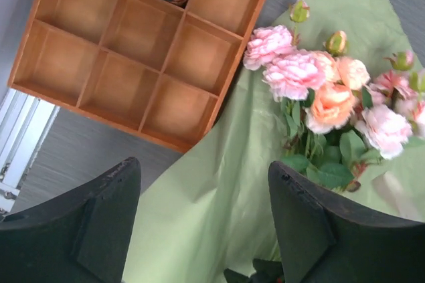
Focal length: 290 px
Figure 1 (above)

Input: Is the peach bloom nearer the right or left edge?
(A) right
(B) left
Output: A
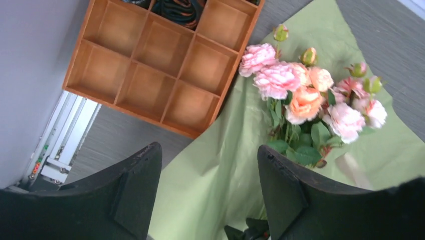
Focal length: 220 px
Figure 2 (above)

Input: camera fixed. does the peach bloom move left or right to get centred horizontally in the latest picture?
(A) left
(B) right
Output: A
